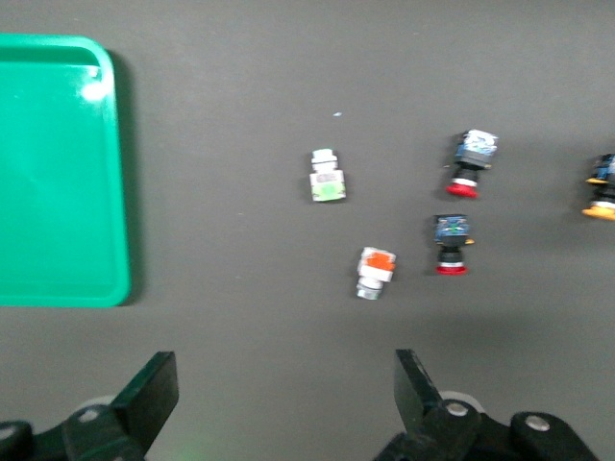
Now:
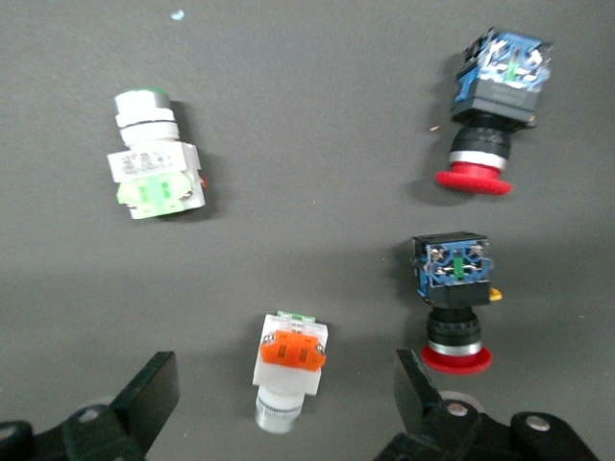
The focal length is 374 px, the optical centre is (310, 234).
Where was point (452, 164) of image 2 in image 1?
[452, 183]
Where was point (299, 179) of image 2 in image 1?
[384, 186]
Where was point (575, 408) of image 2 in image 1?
[509, 303]
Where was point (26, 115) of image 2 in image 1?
[269, 154]
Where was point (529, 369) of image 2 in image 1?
[487, 281]
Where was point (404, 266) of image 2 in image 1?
[429, 228]
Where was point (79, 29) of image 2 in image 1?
[296, 119]
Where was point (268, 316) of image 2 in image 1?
[366, 247]
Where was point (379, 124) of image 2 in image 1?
[421, 163]
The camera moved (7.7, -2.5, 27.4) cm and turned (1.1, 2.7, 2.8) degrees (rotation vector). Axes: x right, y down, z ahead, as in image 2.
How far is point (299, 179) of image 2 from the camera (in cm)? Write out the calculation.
In image 1: (384, 186)
Lens distortion: small
Without the rotation = (384, 186) rotated by (-1.1, -2.7, -2.8) degrees = (363, 191)
Shift in x = 363 - 299 = 64 px
Pixels from centre = 363 - 310 = 53 px
Depth = (focal length × move right - pixels from centre × move ahead) / shift = (374 × 7.7 - 53 × 27.4) / 64 = (2879.8 - 1452.2) / 64 = 1427.6 / 64 = 22.3 cm
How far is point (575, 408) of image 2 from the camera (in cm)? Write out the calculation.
In image 1: (509, 303)
Lens distortion: small
Without the rotation = (509, 303) rotated by (-1.1, -2.7, -2.8) degrees = (491, 300)
Shift in y = 300 - 408 = -108 px
Pixels from centre = 300 - 234 = 66 px
Depth = (focal length × move down - pixels from centre × move ahead) / shift = (374 × (-2.5) - 66 × 27.4) / (-108) = (-935 - 1808.4) / (-108) = -2743.4 / (-108) = 25.4 cm
